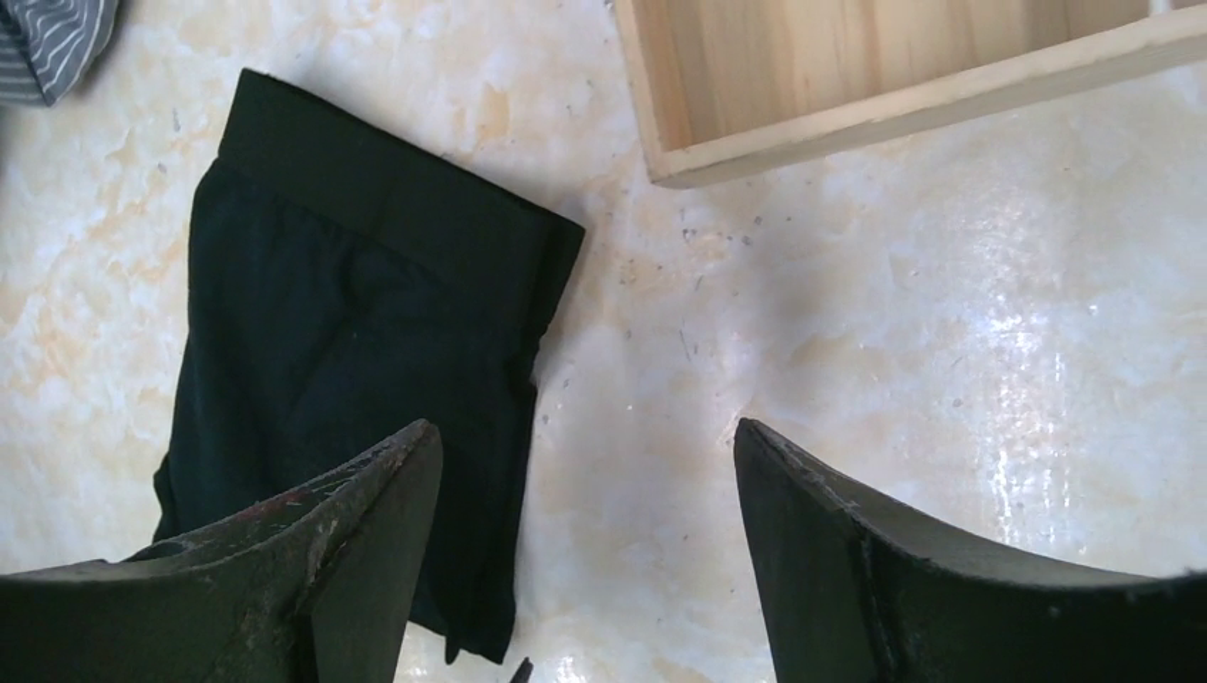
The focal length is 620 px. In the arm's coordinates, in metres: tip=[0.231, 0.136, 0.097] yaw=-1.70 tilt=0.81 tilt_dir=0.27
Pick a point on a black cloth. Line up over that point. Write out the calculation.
Black cloth: pixel (379, 271)
Spot straight below the gripper: (677, 372)
Gap right in the image ≈ -0.118 m
Gap up in the image ≈ 0.035 m
Image right, in the arm's axes = (cos(yaw), sin(yaw)) = (cos(-1.70), sin(-1.70)) = (-0.129, -0.992)
Image up, in the arm's axes = (-sin(yaw), cos(yaw)) = (0.992, -0.129)
Move = gap right · image right + gap up · image up = -0.118 · (-0.129, -0.992) + 0.035 · (0.992, -0.129) = (0.050, 0.113) m
Target = tip + move = (0.231, 0.136) + (0.050, 0.113) = (0.281, 0.249) m
Distance to move = √(0.050² + 0.113²) = 0.124 m
Lined up before the move (within 0.02 m)? 0.124 ≥ 0.02, so no
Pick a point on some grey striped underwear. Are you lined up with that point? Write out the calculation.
Grey striped underwear: pixel (56, 32)
Spot straight below the gripper: (677, 372)
Gap right in the image ≈ -0.296 m
Gap up in the image ≈ 0.144 m
Image right, in the arm's axes = (cos(yaw), sin(yaw)) = (cos(-1.70), sin(-1.70)) = (-0.129, -0.992)
Image up, in the arm's axes = (-sin(yaw), cos(yaw)) = (0.992, -0.129)
Move = gap right · image right + gap up · image up = -0.296 · (-0.129, -0.992) + 0.144 · (0.992, -0.129) = (0.181, 0.275) m
Target = tip + move = (0.231, 0.136) + (0.181, 0.275) = (0.412, 0.411) m
Distance to move = √(0.181² + 0.275²) = 0.329 m
Lined up (within 0.02 m)? 0.329 ≥ 0.02, so no
